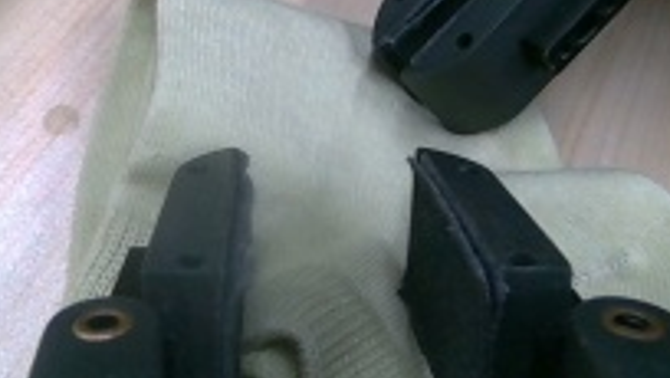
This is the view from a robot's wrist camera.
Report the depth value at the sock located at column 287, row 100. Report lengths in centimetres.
11.1 cm

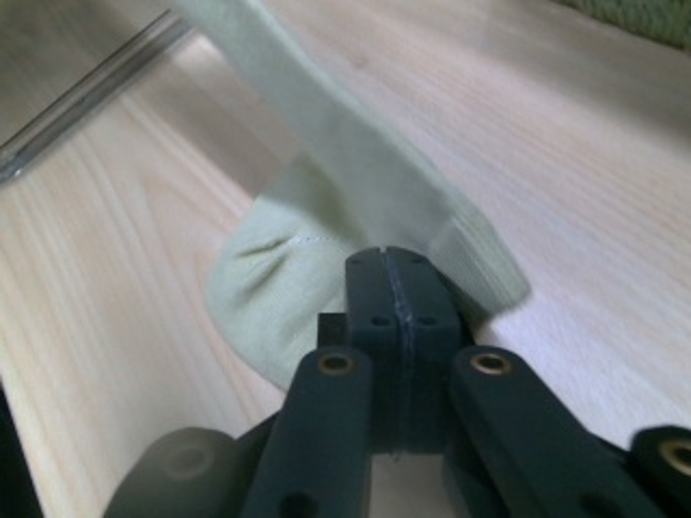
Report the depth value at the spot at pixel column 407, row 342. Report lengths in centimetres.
7.7 cm

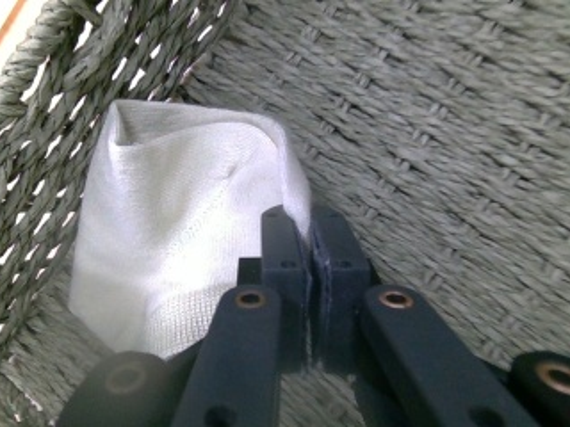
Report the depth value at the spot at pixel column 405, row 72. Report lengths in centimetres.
13.0 cm

